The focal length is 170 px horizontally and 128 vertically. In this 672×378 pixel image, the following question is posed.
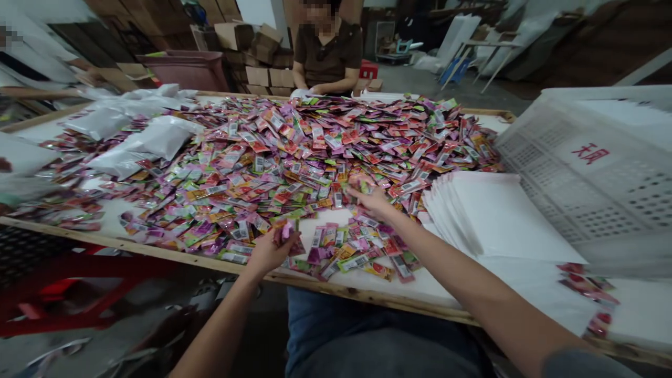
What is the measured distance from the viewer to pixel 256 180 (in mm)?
449

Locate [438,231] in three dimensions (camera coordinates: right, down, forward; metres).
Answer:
(0.272, 0.139, 0.416)

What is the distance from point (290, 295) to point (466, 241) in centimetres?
47.5

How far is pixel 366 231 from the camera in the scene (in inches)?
16.92

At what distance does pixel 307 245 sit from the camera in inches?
16.83

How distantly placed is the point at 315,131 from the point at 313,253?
41.7cm

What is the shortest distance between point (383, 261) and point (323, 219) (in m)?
0.200

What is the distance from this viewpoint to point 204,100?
1.067m

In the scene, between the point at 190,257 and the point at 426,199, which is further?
the point at 426,199

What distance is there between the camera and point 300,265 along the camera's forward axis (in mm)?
378

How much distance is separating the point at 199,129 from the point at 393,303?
0.878 metres

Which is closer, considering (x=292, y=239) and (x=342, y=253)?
(x=292, y=239)

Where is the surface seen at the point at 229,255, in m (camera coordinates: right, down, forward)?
(-0.239, 0.206, 0.391)

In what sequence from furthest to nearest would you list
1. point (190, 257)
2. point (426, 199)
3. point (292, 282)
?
point (426, 199), point (190, 257), point (292, 282)

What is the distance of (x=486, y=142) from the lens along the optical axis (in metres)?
0.539

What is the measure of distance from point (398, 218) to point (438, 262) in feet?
0.342

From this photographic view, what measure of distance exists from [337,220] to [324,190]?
12.5 cm

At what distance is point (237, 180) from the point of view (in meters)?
0.437

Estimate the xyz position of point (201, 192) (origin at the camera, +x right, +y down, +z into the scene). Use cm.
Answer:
(-32.0, 0.8, 41.0)

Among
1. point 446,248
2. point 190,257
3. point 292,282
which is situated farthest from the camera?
point 190,257

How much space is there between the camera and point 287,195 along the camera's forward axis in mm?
441

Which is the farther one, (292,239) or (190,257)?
(190,257)

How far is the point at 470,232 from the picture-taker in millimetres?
373
